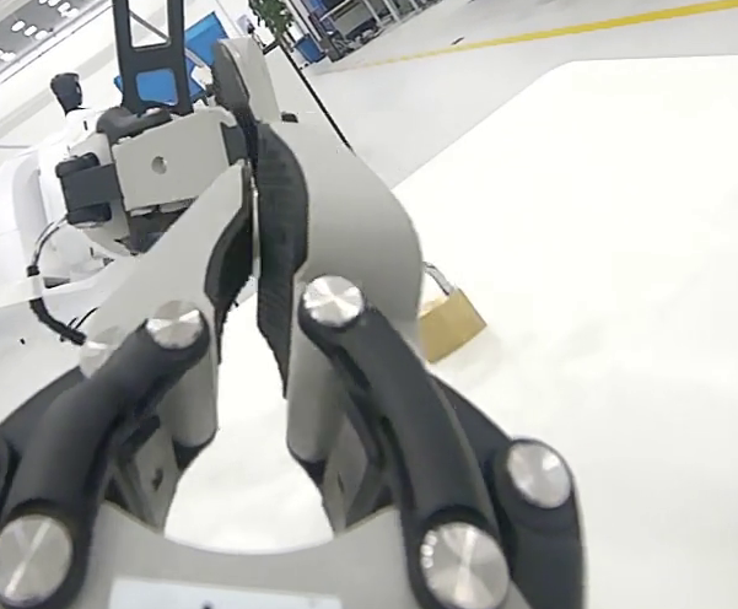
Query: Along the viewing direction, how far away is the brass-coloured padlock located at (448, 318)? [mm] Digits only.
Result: 414
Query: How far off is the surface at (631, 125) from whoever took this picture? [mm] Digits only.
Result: 497
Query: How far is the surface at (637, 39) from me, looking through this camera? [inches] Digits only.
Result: 107.7
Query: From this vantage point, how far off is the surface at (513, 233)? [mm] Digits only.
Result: 481
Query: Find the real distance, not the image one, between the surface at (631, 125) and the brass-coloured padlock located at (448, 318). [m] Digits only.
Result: 0.233
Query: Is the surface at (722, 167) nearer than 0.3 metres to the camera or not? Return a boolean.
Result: False
